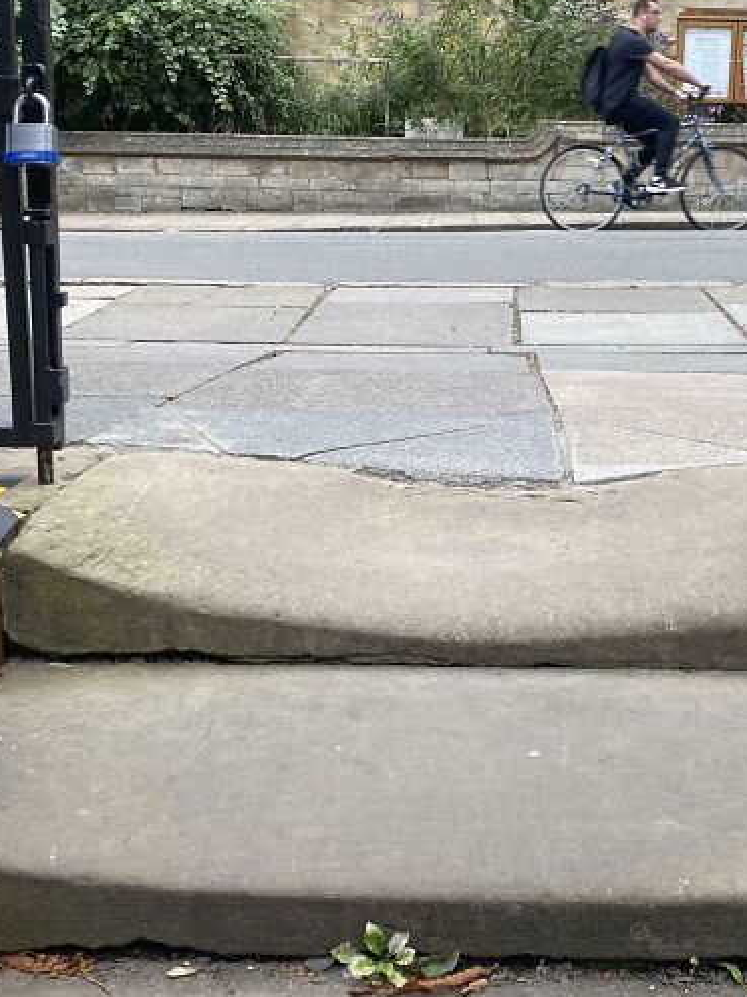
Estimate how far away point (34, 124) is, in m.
2.367
